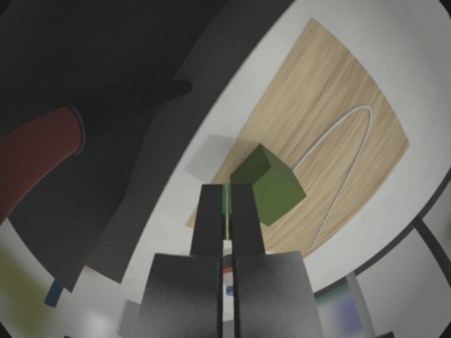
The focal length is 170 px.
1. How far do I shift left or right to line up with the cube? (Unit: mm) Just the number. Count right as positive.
44
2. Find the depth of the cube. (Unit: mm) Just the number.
166
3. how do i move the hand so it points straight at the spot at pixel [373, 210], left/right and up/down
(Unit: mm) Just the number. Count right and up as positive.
(352, -164)
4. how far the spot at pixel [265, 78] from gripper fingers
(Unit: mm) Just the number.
146
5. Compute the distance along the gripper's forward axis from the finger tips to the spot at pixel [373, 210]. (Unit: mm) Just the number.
116
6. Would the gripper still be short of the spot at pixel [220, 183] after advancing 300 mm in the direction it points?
no
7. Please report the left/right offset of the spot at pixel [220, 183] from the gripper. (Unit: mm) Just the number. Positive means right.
-7
